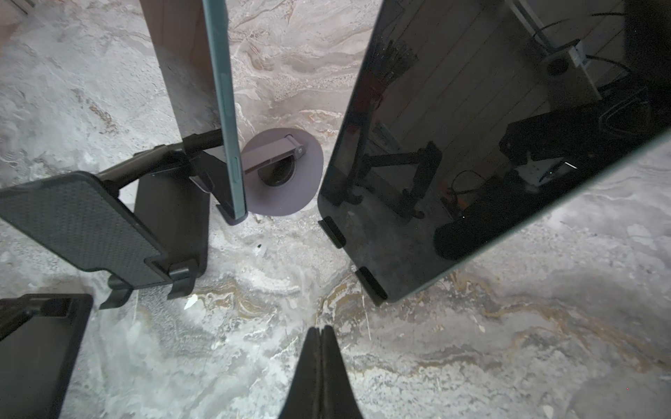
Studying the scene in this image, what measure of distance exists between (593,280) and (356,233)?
158 mm

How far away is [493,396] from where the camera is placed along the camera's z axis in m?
0.137

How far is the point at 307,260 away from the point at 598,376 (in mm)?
181

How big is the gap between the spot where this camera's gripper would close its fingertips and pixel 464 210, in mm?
71

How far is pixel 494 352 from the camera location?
0.144 m

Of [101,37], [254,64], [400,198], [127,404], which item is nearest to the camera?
[400,198]

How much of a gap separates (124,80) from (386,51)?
1.186 feet

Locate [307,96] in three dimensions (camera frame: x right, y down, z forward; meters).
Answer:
(-0.012, -0.103, 0.237)

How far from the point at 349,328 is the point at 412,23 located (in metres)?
0.159

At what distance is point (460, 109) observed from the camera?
0.063 m

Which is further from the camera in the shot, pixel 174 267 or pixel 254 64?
pixel 254 64

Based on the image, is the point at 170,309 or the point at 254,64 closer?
the point at 170,309

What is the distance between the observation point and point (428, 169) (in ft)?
0.249

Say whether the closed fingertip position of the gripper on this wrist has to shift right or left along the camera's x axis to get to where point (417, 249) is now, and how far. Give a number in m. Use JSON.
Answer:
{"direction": "right", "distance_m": 0.040}

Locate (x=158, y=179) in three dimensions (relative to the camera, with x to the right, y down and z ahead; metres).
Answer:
(-0.151, -0.023, 0.222)

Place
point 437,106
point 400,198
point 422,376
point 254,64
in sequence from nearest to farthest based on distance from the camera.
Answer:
point 437,106 < point 400,198 < point 422,376 < point 254,64

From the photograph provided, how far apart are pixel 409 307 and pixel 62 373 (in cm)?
26.3

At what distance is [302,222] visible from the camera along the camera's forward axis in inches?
7.59

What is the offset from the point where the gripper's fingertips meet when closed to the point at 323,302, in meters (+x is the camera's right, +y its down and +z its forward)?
(0.004, 0.016, 0.075)

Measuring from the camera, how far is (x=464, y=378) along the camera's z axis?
0.142m

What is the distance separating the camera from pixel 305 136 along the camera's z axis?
0.220m

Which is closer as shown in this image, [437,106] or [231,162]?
[437,106]

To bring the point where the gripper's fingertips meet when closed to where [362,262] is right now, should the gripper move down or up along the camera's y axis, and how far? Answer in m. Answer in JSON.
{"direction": "up", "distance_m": 0.021}

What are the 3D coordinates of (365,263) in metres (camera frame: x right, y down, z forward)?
(0.025, 0.030, 0.128)

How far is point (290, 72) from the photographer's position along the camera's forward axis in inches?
9.92

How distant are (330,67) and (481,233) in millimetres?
229

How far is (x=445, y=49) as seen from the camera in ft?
0.200
